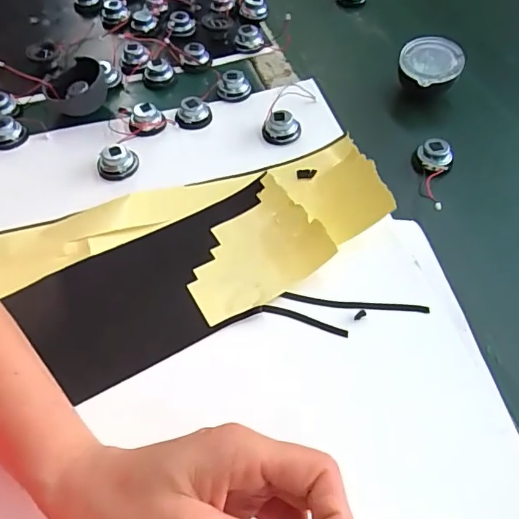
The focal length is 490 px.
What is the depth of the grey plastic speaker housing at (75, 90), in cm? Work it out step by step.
Endpoints: (54, 110), (100, 66)
True size ≈ 6.4 cm
Size in pixels = √((100 - 54)² + (110 - 66)²) = 64 px
Distance from the camera = focal length × true size / size in pixels = 490 × 6.4 / 64 = 49.0 cm
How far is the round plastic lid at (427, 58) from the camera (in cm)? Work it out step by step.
Endpoints: (398, 62), (465, 62)
True size ≈ 6.9 cm
Size in pixels = 465 - 398 = 67 px
Distance from the camera = focal length × true size / size in pixels = 490 × 6.9 / 67 = 50.5 cm
